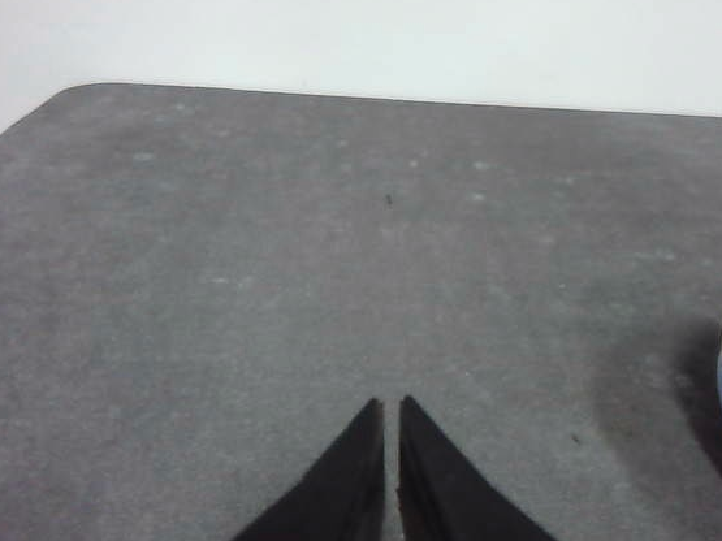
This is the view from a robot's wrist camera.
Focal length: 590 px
Q1. If I'm looking through this camera, how far away is pixel (89, 514), in metres?
A1. 0.235

Q2. Say the depth of pixel (293, 306). [metres]
A2. 0.355

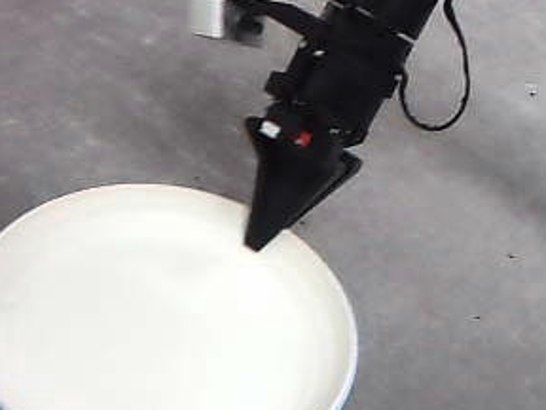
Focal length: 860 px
Q3. If I'm looking through this camera, how far away is pixel (429, 135), in metres?
A3. 0.761

Q4. Say the depth of pixel (139, 95). [metres]
A4. 0.733

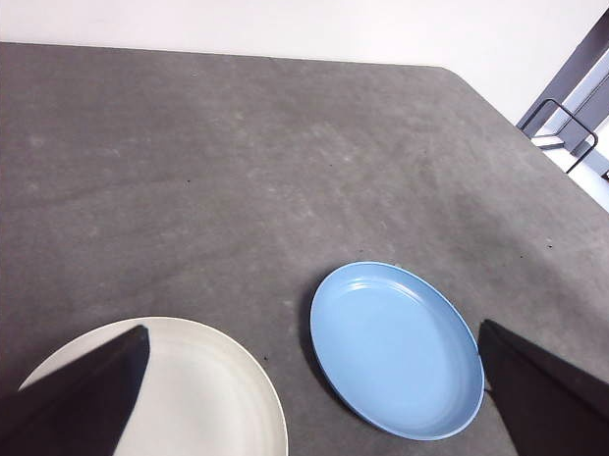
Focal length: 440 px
Q5. If I'm looking through this camera, how far away is pixel (527, 100), in metres?
A5. 1.516

Q6. Say the depth of pixel (257, 63). [metres]
A6. 0.805

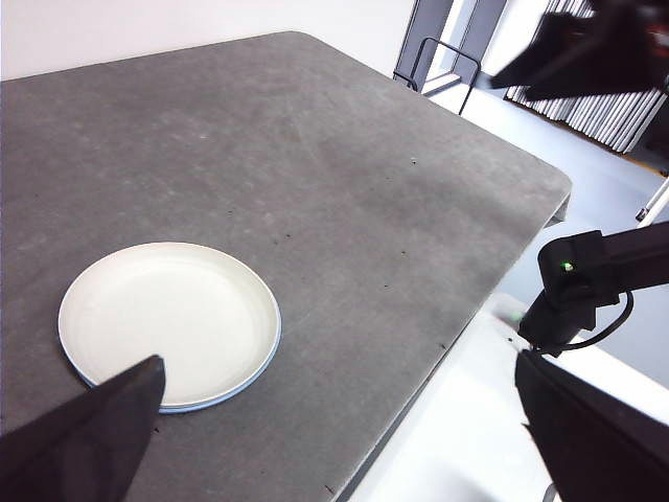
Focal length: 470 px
Q7. If I'm looking through this camera, how far away is pixel (202, 443), in metres?
A7. 0.416

Q8. Say the depth of pixel (75, 344). [metres]
A8. 0.446

